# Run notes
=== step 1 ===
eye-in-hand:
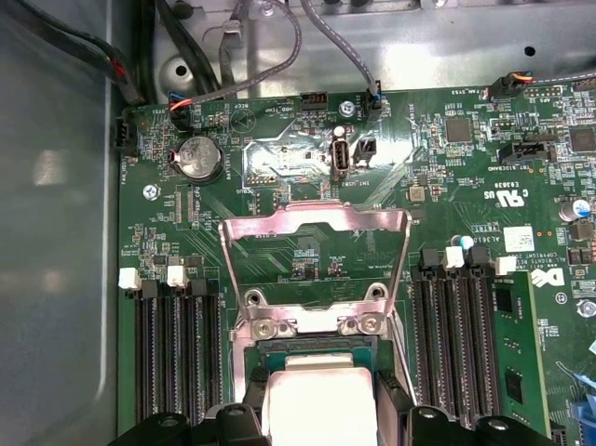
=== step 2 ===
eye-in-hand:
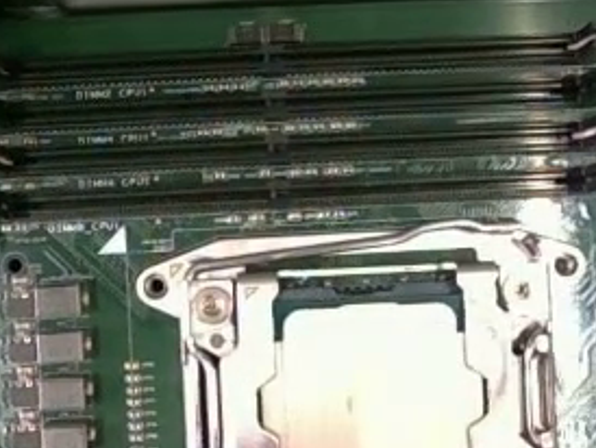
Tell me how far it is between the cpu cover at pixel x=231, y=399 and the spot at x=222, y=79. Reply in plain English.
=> Just about 7.2 cm.
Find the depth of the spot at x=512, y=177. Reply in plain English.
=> About 20.1 cm from the camera.
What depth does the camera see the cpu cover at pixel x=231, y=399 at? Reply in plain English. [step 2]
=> It's roughly 18.9 cm from the lens.
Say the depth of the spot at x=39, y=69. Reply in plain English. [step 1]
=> The spot at x=39, y=69 sits about 12.9 cm away.
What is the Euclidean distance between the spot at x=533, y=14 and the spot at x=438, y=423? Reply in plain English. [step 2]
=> About 9.6 cm apart.
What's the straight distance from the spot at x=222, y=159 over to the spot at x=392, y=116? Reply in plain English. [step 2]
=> The distance is about 4.0 cm.
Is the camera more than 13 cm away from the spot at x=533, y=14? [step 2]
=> Yep
